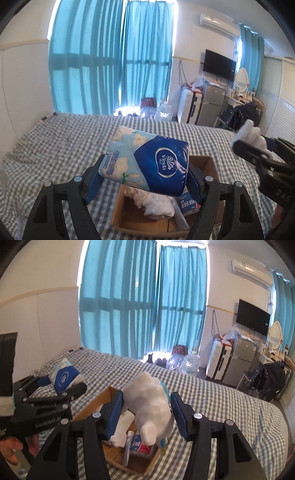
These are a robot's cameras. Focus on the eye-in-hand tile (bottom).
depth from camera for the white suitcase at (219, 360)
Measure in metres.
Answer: 1.450
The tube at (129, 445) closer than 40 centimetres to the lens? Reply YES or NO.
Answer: YES
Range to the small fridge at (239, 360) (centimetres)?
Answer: 129.9
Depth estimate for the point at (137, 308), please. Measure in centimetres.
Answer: 143.3
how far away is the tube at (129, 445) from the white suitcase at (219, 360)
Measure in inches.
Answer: 65.7
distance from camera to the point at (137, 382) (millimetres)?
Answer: 105
